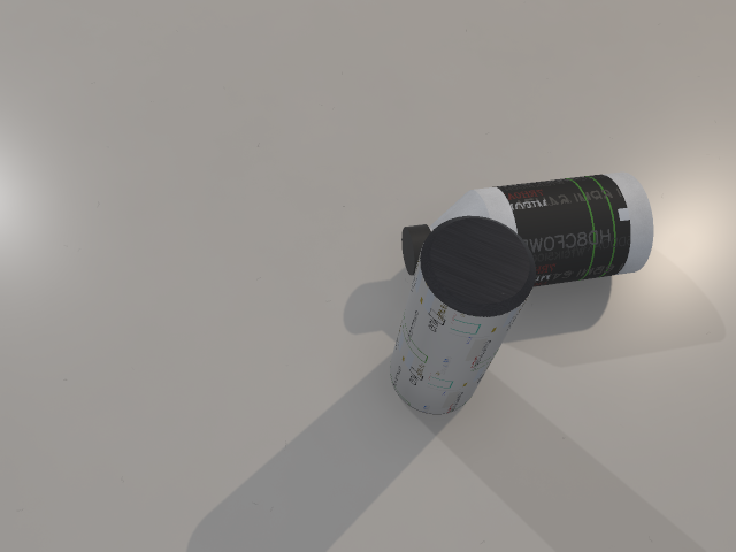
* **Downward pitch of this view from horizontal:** 59°
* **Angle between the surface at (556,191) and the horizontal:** 18°
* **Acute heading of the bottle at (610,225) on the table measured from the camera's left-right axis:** 12°
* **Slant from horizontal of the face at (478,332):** 90°
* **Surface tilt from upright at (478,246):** 90°
